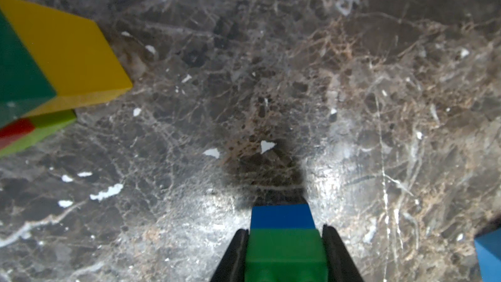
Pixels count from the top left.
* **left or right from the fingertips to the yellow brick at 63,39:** left
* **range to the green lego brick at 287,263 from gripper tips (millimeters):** 24
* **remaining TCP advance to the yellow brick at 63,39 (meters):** 0.017
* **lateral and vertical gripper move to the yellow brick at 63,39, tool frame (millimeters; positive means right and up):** [-78, 77]
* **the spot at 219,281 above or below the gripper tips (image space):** below
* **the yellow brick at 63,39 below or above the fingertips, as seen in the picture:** above
